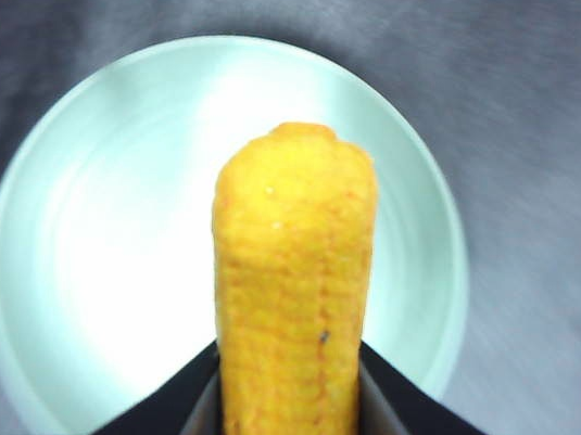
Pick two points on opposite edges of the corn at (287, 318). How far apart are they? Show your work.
True span ≈ 3.0 cm
Edges: (216, 318), (363, 318)
Span in pixels = 363 - 216 = 147 px
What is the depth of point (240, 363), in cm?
9.5
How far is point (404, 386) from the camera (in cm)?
10.1
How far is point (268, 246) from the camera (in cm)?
8.9
